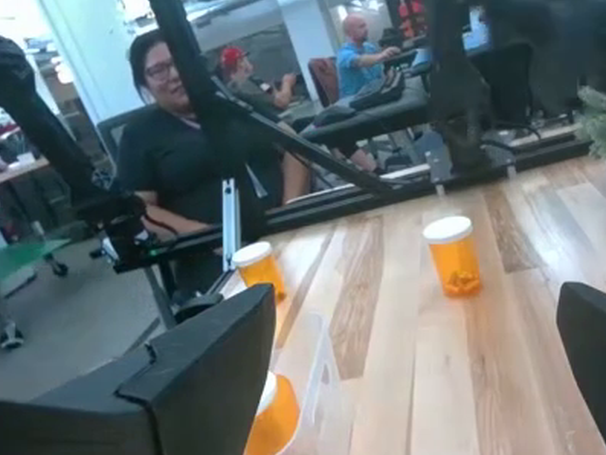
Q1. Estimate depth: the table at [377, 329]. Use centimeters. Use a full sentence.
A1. The table at [377, 329] has a depth from the camera of 45.7 cm.

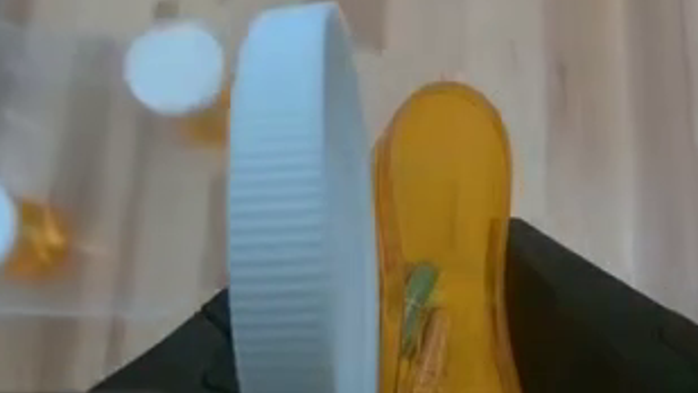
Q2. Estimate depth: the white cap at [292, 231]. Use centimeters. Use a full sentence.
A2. The white cap at [292, 231] has a depth from the camera of 5.3 cm.

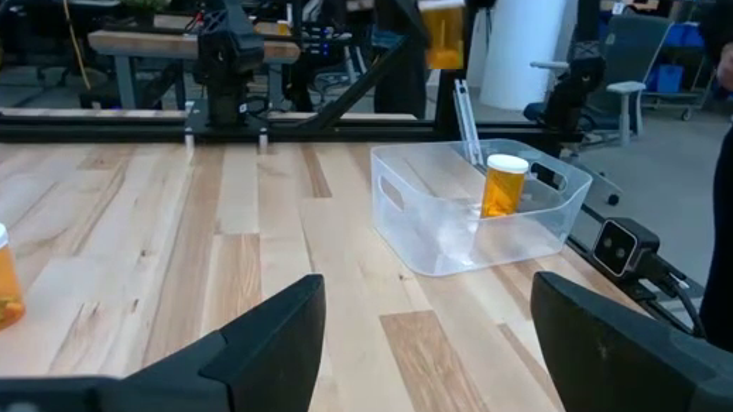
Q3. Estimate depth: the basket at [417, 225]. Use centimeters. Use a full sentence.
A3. The basket at [417, 225] has a depth from the camera of 39.8 cm.

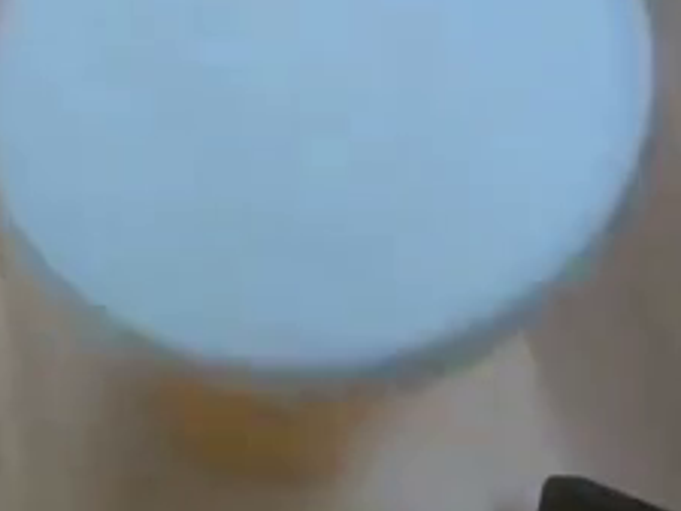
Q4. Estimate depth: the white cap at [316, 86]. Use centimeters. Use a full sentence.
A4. The white cap at [316, 86] has a depth from the camera of 7.3 cm.

